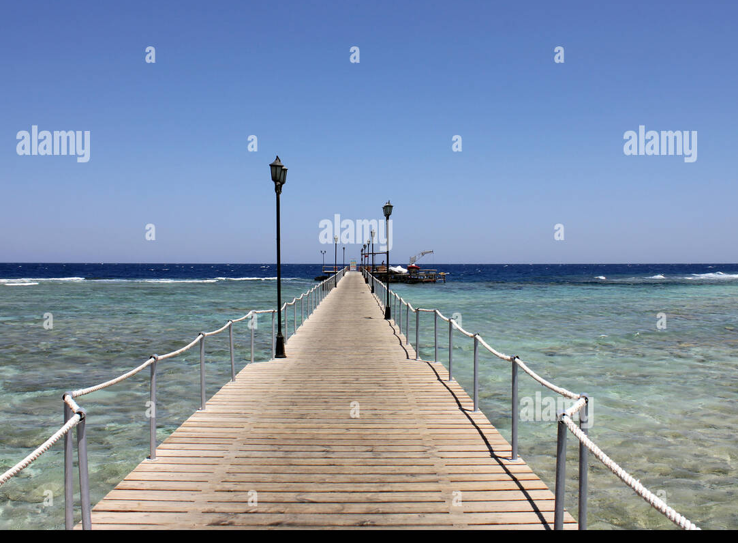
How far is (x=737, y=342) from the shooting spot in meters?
21.7

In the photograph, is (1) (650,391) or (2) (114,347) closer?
(1) (650,391)

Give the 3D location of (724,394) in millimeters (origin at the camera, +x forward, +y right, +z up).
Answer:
(13169, 9409, -3259)

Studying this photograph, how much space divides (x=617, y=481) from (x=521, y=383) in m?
6.78

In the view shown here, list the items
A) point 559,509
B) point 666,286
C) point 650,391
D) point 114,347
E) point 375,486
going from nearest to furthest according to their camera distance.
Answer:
point 559,509
point 375,486
point 650,391
point 114,347
point 666,286

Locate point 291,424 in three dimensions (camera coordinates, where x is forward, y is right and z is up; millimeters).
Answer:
(7303, -1176, -2304)

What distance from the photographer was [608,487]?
25.6 ft

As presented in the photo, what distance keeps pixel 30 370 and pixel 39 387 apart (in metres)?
2.58

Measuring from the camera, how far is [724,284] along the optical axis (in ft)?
262

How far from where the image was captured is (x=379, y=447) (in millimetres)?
6398

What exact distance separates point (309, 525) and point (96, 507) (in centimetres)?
217

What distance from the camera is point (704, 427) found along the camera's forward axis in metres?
10.6

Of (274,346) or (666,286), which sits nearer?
(274,346)

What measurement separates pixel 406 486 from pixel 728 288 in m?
81.0

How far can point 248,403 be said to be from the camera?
8.47 meters

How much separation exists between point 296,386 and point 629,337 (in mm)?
19120

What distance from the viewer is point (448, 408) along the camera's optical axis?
26.9 feet

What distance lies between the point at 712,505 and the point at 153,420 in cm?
796

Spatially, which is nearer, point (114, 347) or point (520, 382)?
point (520, 382)

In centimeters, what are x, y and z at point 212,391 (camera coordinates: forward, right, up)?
(1351, -440, -335)

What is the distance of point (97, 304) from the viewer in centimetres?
4004

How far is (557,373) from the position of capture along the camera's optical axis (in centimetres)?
1589

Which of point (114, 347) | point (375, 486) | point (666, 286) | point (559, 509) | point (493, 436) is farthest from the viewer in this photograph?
point (666, 286)
